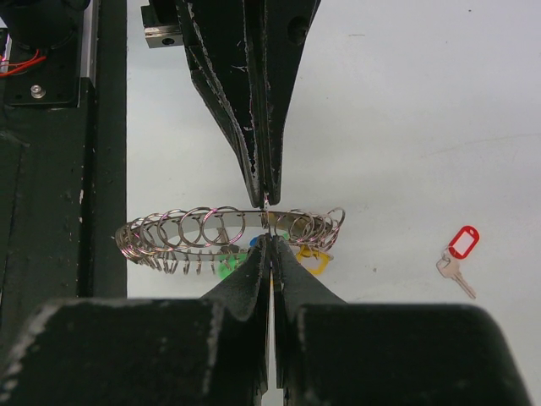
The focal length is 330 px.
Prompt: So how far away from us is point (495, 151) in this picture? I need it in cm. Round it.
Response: Approximately 43cm

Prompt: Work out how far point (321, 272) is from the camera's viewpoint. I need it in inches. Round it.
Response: Approximately 13in

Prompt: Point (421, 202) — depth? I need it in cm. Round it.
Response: Approximately 39cm

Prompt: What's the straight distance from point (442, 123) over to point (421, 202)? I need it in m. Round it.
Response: Approximately 0.13m

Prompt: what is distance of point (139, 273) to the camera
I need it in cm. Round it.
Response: Approximately 31cm

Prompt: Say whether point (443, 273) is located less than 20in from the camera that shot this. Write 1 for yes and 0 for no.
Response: 1

